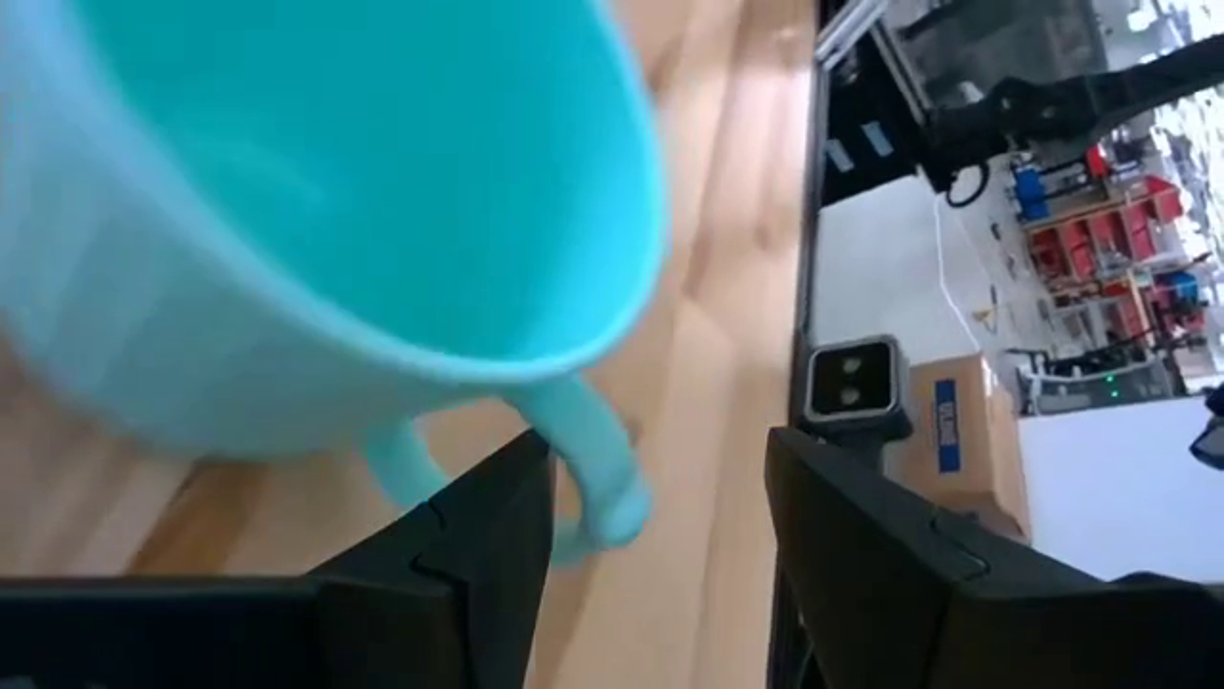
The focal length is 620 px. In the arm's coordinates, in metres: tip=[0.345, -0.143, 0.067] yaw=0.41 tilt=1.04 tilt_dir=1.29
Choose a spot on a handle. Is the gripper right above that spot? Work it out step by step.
Handle: at (396, 458)
Going straight down, the gripper lands at: (421, 503)
Gap right in the picture ≈ -0.011 m
Gap up in the picture ≈ 0.010 m
Picture right, in the arm's axes = (cos(yaw), sin(yaw)) = (cos(0.41), sin(0.41)) = (0.917, 0.399)
Picture up, in the arm's axes = (-sin(yaw), cos(yaw)) = (-0.399, 0.917)
Move = gap right × picture right + gap up × picture up = -0.011 × (0.917, 0.399) + 0.010 × (-0.399, 0.917) = (-0.014, 0.005) m
New position = tip + move = (0.345, -0.143) + (-0.014, 0.005) = (0.331, -0.138) m
Distance to move = √((-0.014)² + 0.005²) = 0.015 m
Lined up (within 0.02 m)? 0.015 < 0.02, so yes
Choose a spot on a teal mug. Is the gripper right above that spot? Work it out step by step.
Teal mug: at (333, 213)
Going straight down, the gripper lands at: (421, 503)
Gap right in the picture ≈ -0.040 m
Gap up in the picture ≈ 0.066 m
Picture right, in the arm's axes = (cos(yaw), sin(yaw)) = (cos(0.41), sin(0.41)) = (0.917, 0.399)
Picture up, in the arm's axes = (-sin(yaw), cos(yaw)) = (-0.399, 0.917)
Move = gap right × picture right + gap up × picture up = -0.040 × (0.917, 0.399) + 0.066 × (-0.399, 0.917) = (-0.063, 0.045) m
New position = tip + move = (0.345, -0.143) + (-0.063, 0.045) = (0.282, -0.098) m
Distance to move = √((-0.063)² + 0.045²) = 0.077 m
Lined up (within 0.02 m)? 0.077 ≥ 0.02, so no
